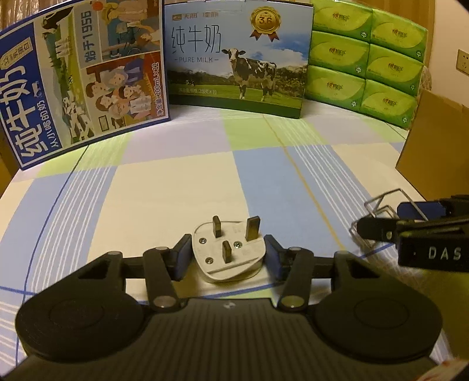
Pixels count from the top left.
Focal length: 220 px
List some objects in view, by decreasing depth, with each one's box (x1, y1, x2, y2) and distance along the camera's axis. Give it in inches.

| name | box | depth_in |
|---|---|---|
| green milk carton box | [305, 66, 365, 111] | 15.3 |
| green milk carton box | [360, 79, 417, 128] | 14.1 |
| green milk carton box | [309, 31, 370, 77] | 13.3 |
| blue milk carton box | [165, 0, 313, 118] | 11.8 |
| metal wire frame | [349, 188, 428, 253] | 8.0 |

